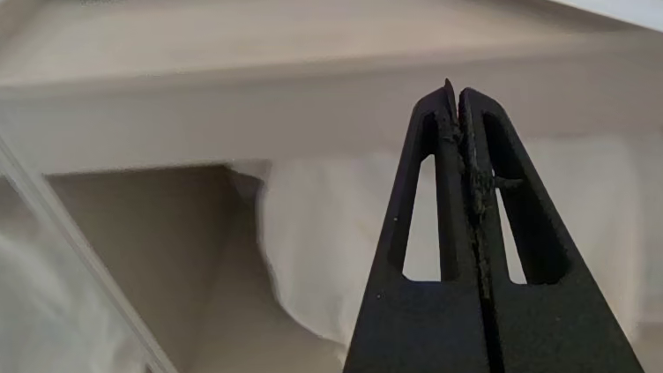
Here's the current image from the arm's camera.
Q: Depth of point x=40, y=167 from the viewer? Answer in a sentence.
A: The image puts point x=40, y=167 at a depth of 55.1 centimeters.
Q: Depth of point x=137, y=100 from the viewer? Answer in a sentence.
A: The image puts point x=137, y=100 at a depth of 47.2 centimeters.
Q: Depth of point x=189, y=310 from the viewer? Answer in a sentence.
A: The image puts point x=189, y=310 at a depth of 84.1 centimeters.
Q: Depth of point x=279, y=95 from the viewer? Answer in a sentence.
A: The image puts point x=279, y=95 at a depth of 45.4 centimeters.
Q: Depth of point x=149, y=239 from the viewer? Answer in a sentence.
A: The image puts point x=149, y=239 at a depth of 74.7 centimeters.
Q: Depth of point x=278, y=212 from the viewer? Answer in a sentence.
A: The image puts point x=278, y=212 at a depth of 69.9 centimeters.
